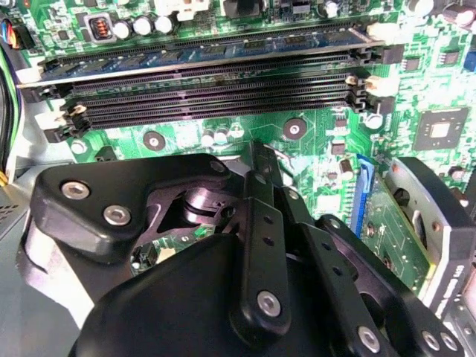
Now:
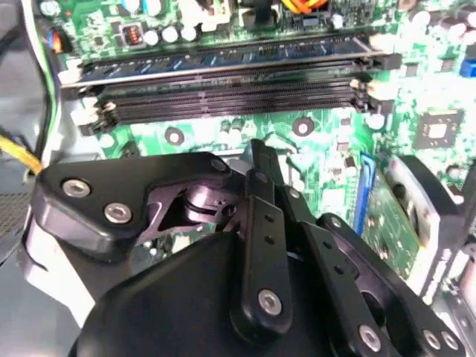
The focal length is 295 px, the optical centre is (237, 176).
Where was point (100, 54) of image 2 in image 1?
[66, 50]
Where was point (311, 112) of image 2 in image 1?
[303, 112]
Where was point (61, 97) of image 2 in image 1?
[23, 98]
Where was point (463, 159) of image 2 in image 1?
[467, 160]
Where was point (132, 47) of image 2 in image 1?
[101, 41]
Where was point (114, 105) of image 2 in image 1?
[84, 108]
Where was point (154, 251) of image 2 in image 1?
[136, 265]
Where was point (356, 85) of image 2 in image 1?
[352, 81]
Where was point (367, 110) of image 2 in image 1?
[364, 109]
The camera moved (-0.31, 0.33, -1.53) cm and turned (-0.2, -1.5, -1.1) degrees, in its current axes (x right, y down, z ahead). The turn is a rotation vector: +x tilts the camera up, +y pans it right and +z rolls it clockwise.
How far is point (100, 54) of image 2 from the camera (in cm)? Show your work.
Same point in image 1: (66, 50)
Lens distortion: small
With the camera's turn undone = (66, 50) rotated by (0.2, 1.5, 1.1) degrees = (78, 47)
Parallax in x = 78 - 100 = -22 px
Pixels from centre = 78 - 237 = -159 px
Depth = (focal length × move right - pixels from centre × move ahead) / parallax = (295 × (-0.31) - (-159) × (-1.53)) / (-22) = (-91.45 - 243.27) / (-22) = -334.72 / (-22) = 15.2 cm
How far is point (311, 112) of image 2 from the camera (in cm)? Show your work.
Same point in image 1: (303, 112)
Lens distortion: small
With the camera's turn undone = (303, 112) rotated by (0.2, 1.5, 1.1) degrees = (312, 112)
Parallax in x = 312 - 311 = 1 px, too small to triangulate
Estimated depth ≈ 16.1 cm
